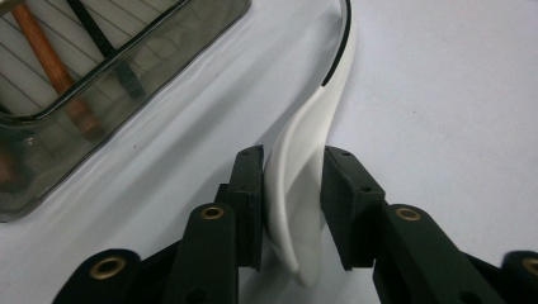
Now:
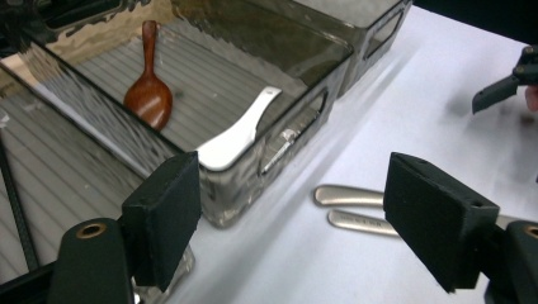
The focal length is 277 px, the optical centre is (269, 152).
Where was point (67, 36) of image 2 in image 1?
out of view
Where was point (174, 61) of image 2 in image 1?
out of view
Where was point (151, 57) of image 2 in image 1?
out of view
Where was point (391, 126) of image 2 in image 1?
out of view
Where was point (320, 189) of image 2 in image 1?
out of view
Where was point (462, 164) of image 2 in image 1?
out of view
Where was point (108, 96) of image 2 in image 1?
out of view
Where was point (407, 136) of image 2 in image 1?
out of view
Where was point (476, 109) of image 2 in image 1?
out of view
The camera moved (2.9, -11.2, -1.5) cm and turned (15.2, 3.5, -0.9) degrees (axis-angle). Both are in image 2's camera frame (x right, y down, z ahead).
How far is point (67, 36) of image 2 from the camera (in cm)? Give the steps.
Match in image 1: out of view, so can't triangulate
Estimated depth ~ 27.5 cm
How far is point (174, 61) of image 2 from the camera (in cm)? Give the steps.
Match in image 1: out of view, so can't triangulate
Estimated depth ~ 30.0 cm
